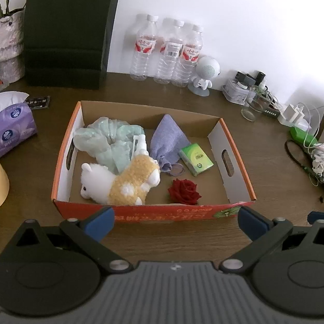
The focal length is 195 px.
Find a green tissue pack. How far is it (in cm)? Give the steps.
Position in the image: (197, 158)
Endpoints: (186, 146), (204, 171)
Span in pixels = √((204 − 186)² + (171 − 146)²) = 31 px
Physical span ≈ 6.7 cm
Depth = focal length × physical span ÷ span in pixels = 195 × 6.7 ÷ 31 = 42.1 cm
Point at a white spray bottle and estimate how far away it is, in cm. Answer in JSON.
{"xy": [139, 144], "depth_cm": 37.5}
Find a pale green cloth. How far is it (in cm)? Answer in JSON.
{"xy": [108, 139], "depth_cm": 36.0}
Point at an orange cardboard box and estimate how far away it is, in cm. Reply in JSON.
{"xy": [238, 183], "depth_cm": 37.8}
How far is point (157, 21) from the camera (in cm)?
48.8
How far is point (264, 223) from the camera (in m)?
0.099
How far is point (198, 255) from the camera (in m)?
0.311
